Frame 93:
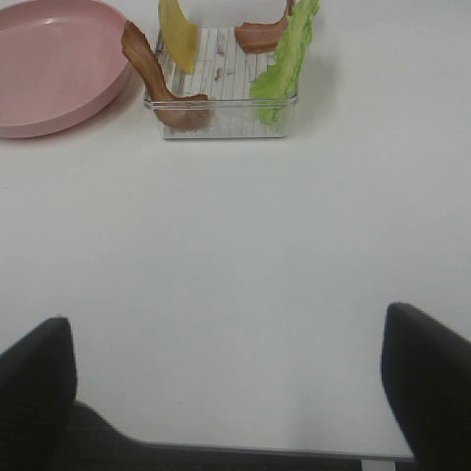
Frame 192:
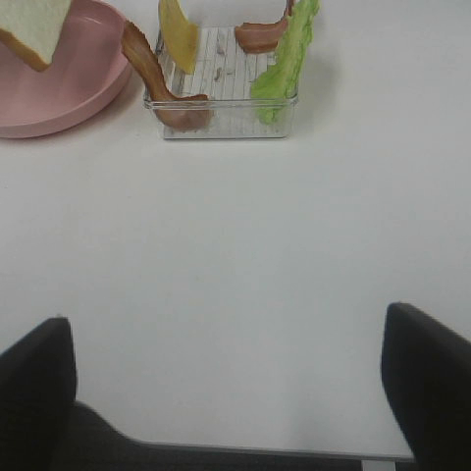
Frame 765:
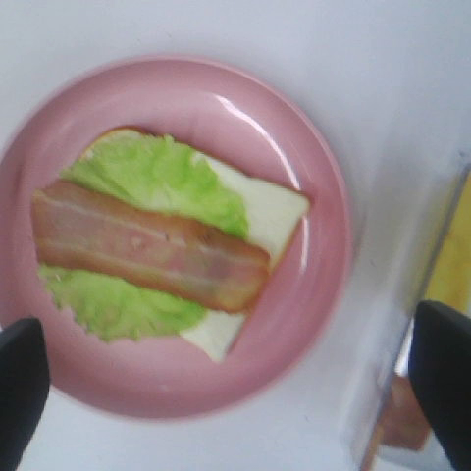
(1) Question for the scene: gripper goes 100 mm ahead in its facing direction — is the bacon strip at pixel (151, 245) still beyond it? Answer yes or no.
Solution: Yes.
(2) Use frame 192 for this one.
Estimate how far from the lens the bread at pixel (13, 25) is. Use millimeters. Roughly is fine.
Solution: 393
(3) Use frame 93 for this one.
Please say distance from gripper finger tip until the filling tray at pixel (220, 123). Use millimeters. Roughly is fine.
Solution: 325
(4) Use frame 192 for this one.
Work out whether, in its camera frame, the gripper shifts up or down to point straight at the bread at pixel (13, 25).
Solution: up
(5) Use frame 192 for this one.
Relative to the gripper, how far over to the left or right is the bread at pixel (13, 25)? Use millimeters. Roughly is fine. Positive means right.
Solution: -157
